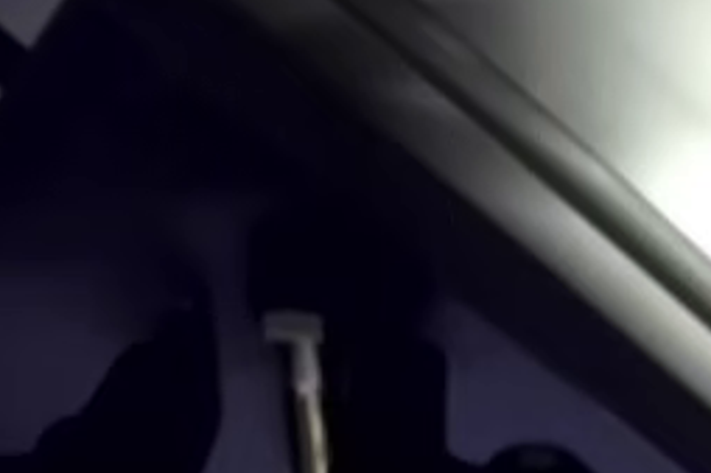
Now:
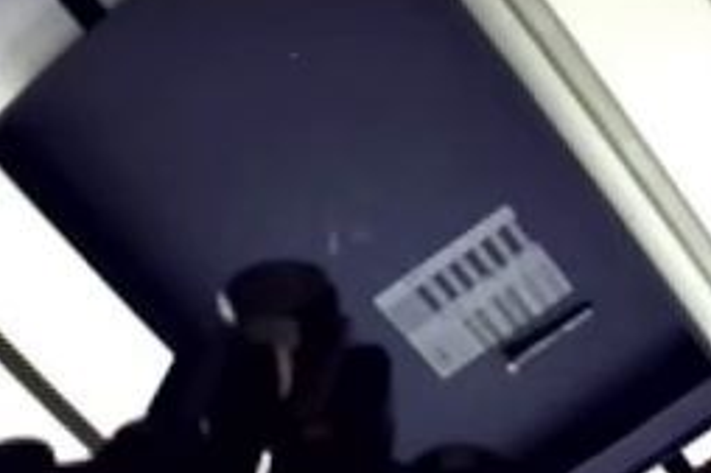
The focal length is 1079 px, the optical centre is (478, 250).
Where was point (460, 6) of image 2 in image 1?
[433, 215]
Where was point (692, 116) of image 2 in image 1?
out of view
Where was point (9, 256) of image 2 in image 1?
out of view
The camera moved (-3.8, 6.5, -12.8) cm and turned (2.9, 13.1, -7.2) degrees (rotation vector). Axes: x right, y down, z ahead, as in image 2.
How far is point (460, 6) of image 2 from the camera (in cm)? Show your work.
In image 1: (433, 215)
Lens distortion: small
With the camera's turn undone = (433, 215) rotated by (-2.9, -13.1, 7.2) degrees = (181, 248)
Parallax in x = 181 − 460 = -279 px
Pixels from centre = 181 − 478 = -297 px
Depth = (focal length × move right − pixels from centre × move ahead) ÷ parallax = (1079 × (-3.8) − (-297) × (-12.8)) ÷ (-279) = (-4100.2 − 3801.6) ÷ (-279) = -7901.8 ÷ (-279) = 28.3 cm
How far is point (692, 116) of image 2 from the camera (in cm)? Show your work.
In image 1: out of view, so can't triangulate
Depth by eye ≈ 32.0 cm
